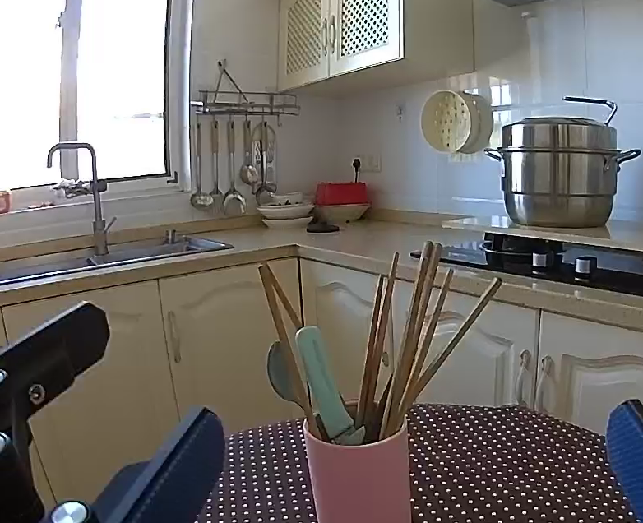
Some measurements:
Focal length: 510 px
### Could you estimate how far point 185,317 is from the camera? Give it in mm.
1317 mm

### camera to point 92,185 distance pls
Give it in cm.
153.4 cm

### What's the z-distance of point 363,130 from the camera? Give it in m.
2.078 m

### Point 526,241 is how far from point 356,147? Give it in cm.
118.5 cm

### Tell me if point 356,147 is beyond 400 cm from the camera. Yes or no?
no

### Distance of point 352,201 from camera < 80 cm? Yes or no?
no

